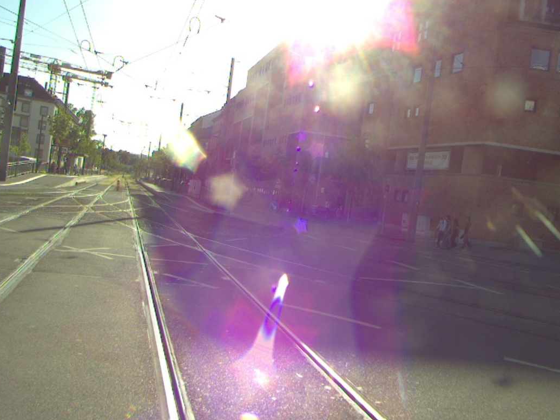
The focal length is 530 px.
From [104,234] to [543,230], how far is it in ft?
101

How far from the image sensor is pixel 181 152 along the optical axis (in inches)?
2003

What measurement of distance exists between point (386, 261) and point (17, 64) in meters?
27.1

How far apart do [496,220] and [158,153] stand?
4990 centimetres

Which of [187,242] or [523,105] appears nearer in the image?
[187,242]

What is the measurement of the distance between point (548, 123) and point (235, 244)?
2847cm

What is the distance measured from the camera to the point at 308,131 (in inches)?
2314

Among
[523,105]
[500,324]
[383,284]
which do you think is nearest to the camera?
[500,324]

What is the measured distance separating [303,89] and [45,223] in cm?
4877

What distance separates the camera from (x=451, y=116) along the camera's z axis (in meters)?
37.9

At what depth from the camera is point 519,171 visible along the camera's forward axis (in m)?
40.8

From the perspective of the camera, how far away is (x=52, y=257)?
867 cm

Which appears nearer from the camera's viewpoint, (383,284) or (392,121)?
(383,284)

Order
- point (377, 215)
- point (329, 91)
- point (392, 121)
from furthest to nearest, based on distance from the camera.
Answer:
1. point (329, 91)
2. point (377, 215)
3. point (392, 121)

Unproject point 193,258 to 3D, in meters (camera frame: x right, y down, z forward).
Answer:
(-1.71, 0.92, 10.62)

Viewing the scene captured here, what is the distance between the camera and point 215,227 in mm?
18960

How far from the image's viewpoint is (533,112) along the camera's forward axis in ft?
113

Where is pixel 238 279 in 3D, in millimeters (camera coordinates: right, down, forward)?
(-677, 1096, 8801)

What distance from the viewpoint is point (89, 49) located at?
1876 cm

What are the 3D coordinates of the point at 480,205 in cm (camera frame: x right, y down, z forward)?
(1306, -30, 3461)

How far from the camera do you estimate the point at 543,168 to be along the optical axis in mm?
37392

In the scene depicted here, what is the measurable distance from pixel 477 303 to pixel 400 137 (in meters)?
35.7

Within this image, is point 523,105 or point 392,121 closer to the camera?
point 523,105
